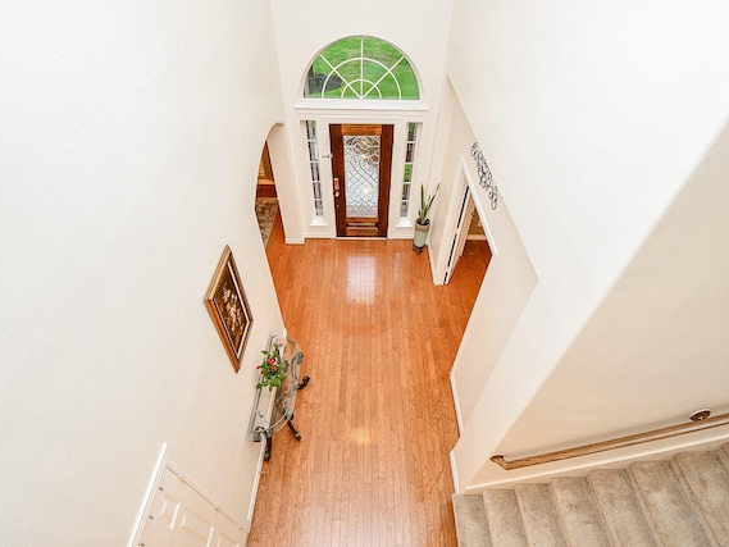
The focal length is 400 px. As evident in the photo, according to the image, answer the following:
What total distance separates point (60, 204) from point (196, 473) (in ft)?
6.08

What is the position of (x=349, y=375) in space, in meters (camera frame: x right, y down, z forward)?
(-0.18, 1.19, 4.56)

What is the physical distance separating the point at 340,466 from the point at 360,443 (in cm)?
30

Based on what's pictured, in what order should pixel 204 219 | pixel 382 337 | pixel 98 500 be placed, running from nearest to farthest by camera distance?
pixel 98 500
pixel 204 219
pixel 382 337

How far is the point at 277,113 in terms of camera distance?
4.44 meters

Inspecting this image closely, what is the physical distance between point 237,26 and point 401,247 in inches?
151

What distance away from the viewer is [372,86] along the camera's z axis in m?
4.75

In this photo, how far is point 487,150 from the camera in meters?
3.03

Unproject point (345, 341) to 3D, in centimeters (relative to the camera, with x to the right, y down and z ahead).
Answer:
(-24, 84, 491)

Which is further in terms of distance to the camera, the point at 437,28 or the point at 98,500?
the point at 437,28

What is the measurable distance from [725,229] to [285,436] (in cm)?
387

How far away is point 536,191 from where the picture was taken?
7.28ft

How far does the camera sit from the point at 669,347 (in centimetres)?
184

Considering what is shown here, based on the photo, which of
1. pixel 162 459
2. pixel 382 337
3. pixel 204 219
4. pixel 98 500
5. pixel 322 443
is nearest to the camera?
pixel 98 500

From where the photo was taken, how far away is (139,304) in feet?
5.72

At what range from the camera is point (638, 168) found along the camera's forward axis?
56.1 inches

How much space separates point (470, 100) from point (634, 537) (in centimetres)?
350

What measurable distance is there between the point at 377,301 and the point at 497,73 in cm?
320

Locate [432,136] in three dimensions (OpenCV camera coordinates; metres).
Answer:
(0.86, -1.74, 5.02)

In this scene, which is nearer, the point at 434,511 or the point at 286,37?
the point at 434,511

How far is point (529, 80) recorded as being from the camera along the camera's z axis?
7.60ft

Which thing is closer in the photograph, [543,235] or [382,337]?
[543,235]

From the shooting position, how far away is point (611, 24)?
62.6 inches
